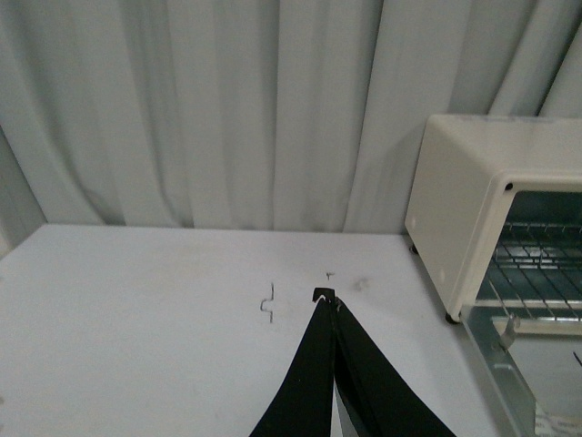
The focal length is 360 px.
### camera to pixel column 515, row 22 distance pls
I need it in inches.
16.9 in

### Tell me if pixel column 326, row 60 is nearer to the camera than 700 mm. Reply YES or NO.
YES

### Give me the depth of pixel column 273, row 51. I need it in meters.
0.447 m

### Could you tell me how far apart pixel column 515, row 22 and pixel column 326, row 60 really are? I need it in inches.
9.0 in

